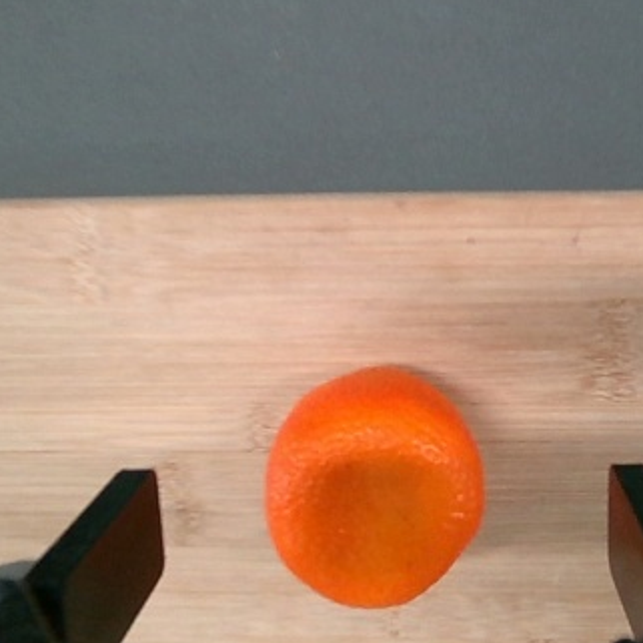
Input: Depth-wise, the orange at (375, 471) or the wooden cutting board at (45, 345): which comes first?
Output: orange
